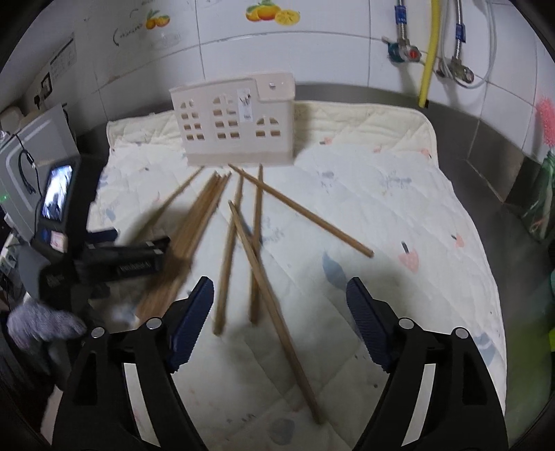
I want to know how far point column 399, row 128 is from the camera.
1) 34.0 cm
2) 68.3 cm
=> 1
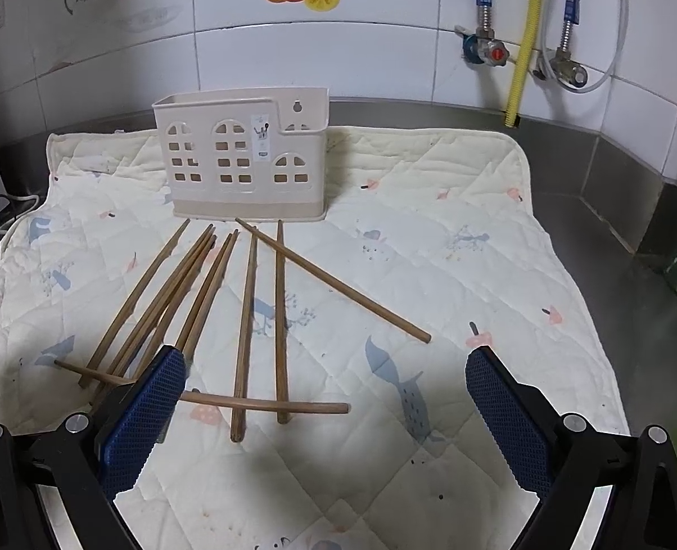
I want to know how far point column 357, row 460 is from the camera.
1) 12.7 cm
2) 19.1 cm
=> 2
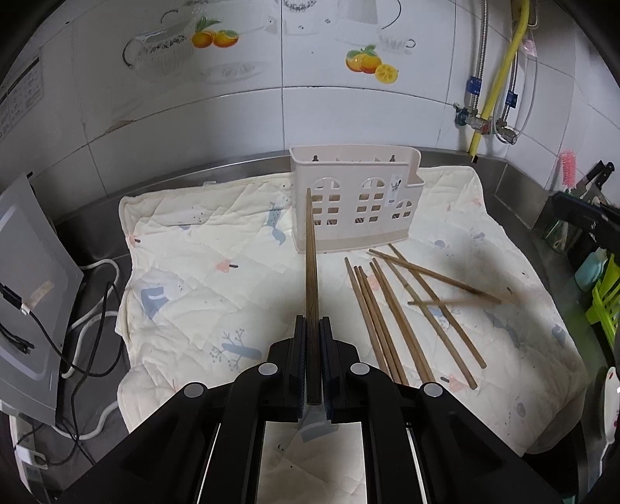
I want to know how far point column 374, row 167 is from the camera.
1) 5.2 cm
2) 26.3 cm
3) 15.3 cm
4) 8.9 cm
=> 2
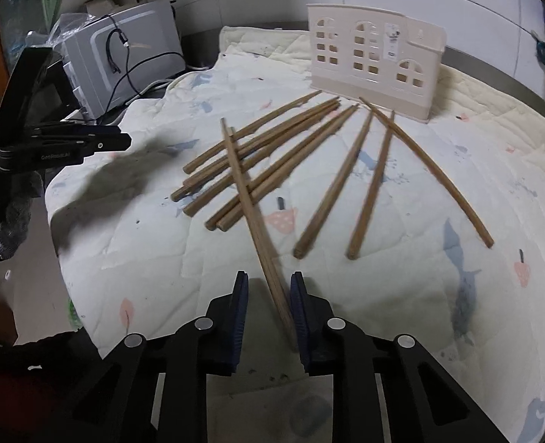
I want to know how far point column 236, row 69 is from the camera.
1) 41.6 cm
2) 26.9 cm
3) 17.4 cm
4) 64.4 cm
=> 1
